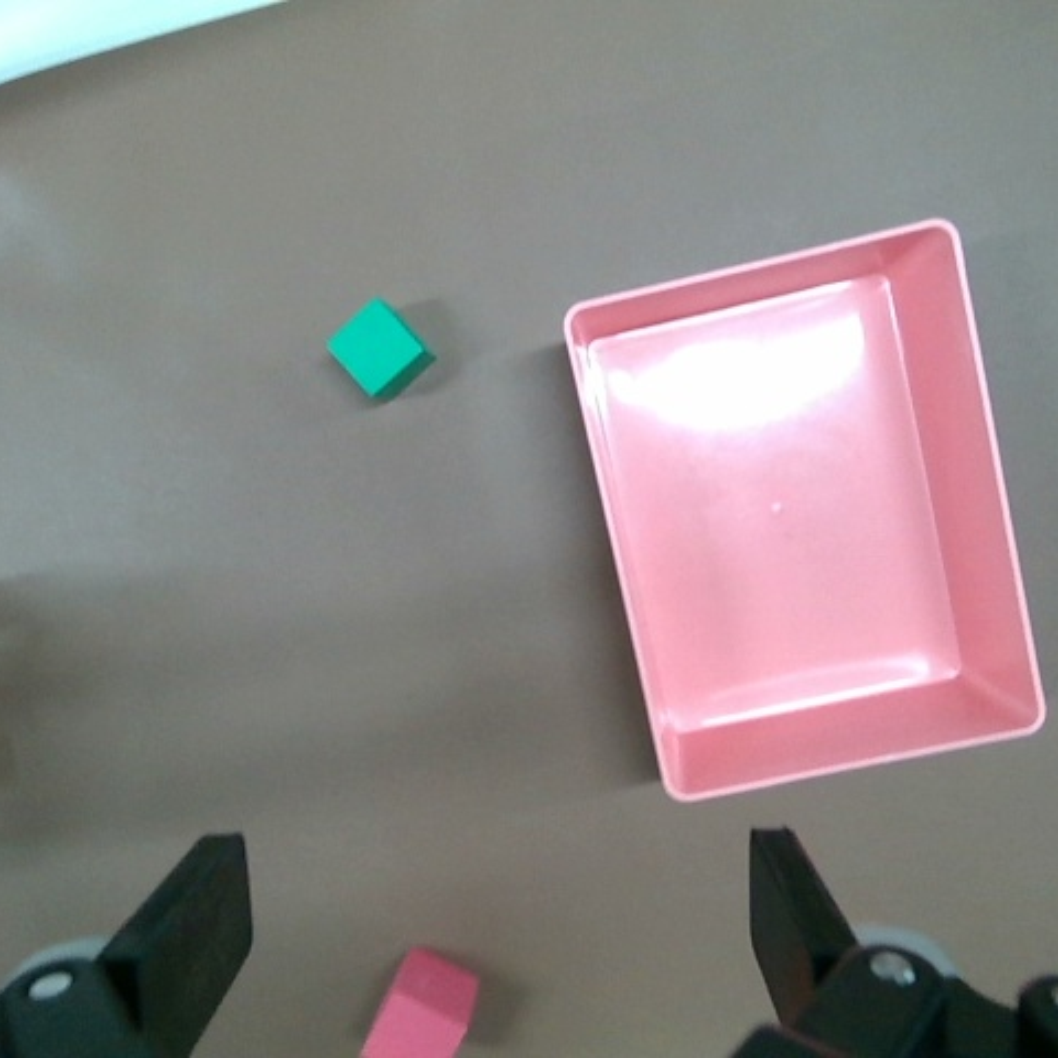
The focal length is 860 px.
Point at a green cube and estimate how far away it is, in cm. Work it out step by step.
Location: (378, 347)
Edge pixels: (350, 318), (408, 382)
Size in the image = sqrt((408 - 350)^2 + (382 - 318)^2) = 86 px
Real size: about 5.7 cm
Distance = focal length * real size / size in the image = 860 * 5.7 / 86 = 57.0 cm
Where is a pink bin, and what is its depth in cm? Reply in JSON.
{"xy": [787, 417], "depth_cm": 61.3}
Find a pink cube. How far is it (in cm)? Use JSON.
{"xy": [426, 1012], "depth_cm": 60.7}
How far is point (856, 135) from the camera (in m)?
0.589
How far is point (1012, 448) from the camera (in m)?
0.604
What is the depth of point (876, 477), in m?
0.613
